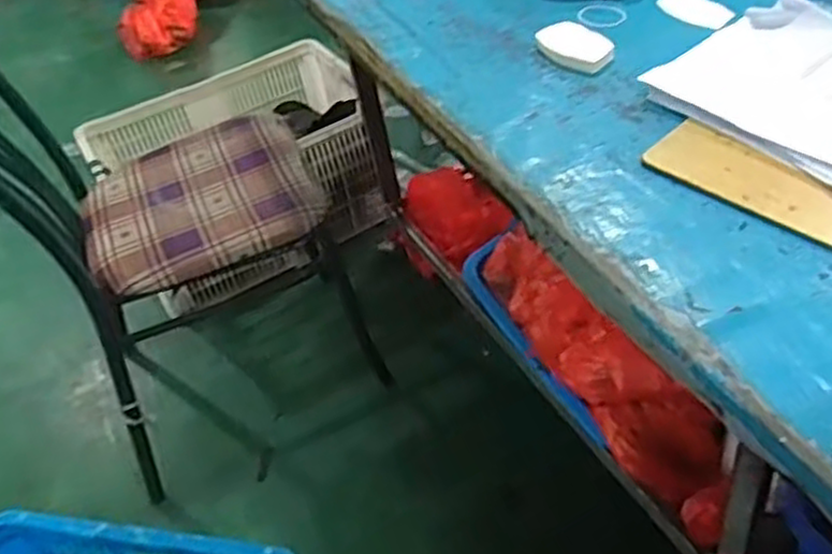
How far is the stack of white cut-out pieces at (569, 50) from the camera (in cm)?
86.4
